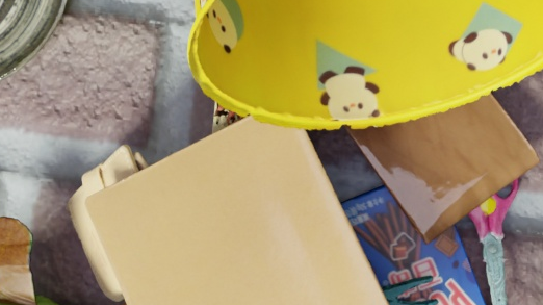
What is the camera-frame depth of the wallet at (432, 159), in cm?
66.7
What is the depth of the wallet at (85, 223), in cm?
64.9
